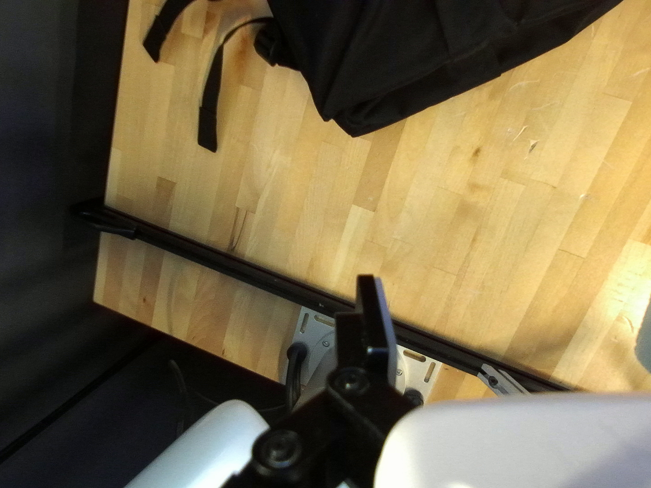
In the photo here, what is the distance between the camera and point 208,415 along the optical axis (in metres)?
0.342

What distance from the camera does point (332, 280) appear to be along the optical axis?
0.596 m

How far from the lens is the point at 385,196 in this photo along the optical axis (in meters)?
0.548

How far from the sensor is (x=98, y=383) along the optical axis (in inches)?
39.53

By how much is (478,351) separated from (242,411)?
33.0cm

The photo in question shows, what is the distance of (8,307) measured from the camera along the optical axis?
2.446ft

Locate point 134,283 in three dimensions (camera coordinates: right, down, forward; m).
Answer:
(-0.278, 0.057, 0.685)

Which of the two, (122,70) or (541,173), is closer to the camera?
(541,173)

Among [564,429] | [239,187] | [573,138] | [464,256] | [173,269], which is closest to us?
[564,429]

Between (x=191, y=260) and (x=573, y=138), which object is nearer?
(x=573, y=138)

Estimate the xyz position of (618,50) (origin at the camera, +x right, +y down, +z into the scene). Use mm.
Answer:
(273, -180, 450)

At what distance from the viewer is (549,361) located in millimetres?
545

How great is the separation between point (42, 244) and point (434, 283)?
24.91 inches

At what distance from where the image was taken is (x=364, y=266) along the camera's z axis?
0.579 meters

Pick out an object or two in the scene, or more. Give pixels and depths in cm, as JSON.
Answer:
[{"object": "backpack", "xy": [403, 53], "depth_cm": 42.1}]

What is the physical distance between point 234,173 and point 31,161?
34.5cm

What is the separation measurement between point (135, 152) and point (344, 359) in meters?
0.593

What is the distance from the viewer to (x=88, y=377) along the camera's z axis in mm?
999
